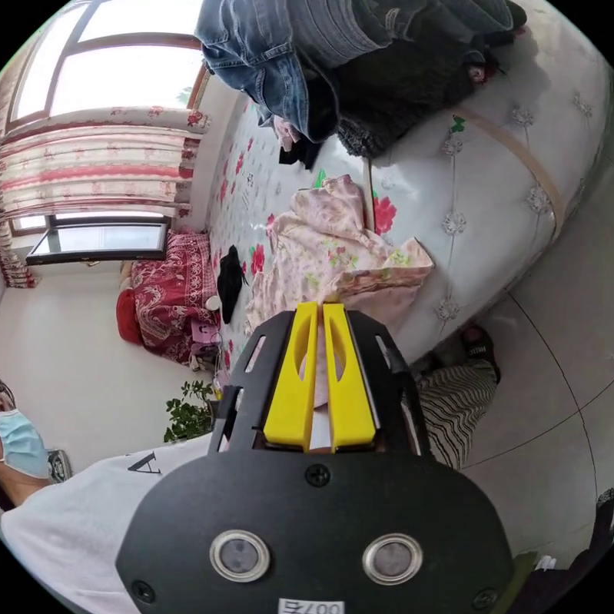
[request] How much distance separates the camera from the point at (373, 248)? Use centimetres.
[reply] ~32.8 cm
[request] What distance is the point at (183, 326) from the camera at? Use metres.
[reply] ~1.422 m
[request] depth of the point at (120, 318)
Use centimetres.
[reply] ~140.1 cm
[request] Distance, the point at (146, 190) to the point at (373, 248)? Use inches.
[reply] ~79.9 in
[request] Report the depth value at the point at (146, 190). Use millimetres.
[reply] ~1389 mm
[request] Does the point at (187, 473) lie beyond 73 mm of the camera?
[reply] no
